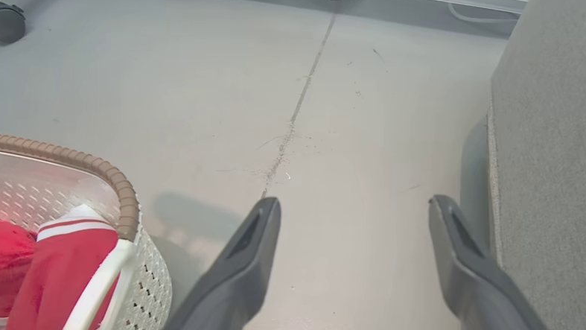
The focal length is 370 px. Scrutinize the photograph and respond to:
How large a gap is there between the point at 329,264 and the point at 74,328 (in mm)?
228

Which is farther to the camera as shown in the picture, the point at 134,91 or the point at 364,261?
the point at 134,91

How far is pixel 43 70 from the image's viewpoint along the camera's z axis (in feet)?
1.839

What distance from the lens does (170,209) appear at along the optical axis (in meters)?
0.423

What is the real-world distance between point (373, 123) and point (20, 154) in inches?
13.97

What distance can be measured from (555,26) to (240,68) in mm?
413

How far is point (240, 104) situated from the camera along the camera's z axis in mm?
504

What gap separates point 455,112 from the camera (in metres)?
0.479

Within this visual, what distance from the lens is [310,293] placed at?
363mm

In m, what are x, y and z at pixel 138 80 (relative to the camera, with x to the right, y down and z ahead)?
(-0.213, -0.119, 0.539)

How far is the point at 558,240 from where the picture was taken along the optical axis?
177 mm

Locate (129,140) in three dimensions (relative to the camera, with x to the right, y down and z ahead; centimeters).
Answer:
(-19.7, -3.1, 48.0)

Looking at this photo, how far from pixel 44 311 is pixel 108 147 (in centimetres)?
24.6

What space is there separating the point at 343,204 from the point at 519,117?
8.26 inches

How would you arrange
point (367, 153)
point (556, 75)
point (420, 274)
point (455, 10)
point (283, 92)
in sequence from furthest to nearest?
point (455, 10), point (283, 92), point (367, 153), point (420, 274), point (556, 75)

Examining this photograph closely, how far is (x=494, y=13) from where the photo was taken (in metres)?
0.603

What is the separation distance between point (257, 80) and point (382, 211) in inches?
10.20

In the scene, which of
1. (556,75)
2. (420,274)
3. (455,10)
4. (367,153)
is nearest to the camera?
(556,75)

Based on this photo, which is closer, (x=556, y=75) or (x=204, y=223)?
(x=556, y=75)

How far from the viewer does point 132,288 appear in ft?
0.801

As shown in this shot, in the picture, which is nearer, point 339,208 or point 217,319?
point 217,319

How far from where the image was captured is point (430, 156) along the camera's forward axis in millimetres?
442

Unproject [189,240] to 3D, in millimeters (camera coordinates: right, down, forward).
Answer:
(-104, 76, 402)
